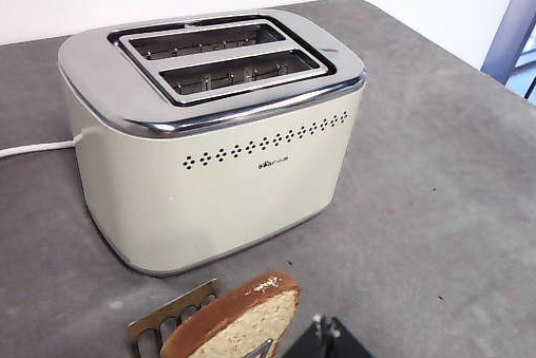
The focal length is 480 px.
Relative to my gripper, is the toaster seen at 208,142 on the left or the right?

Left

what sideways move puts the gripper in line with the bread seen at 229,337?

Left by 2.3 inches

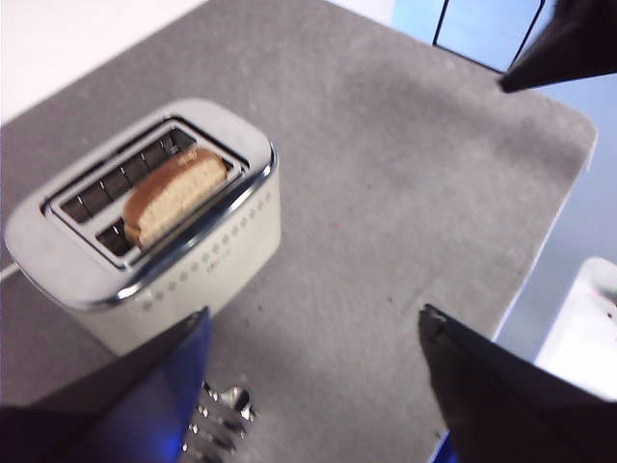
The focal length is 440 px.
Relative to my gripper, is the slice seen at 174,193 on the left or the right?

Left

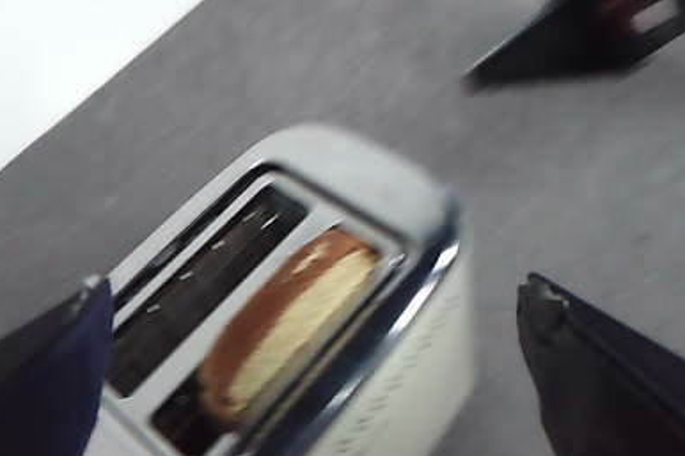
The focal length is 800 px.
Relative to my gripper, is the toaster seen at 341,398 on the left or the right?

Right

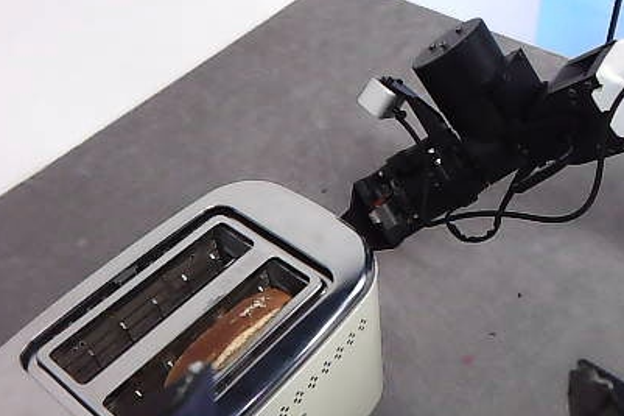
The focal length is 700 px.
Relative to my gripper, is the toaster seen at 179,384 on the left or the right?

Left

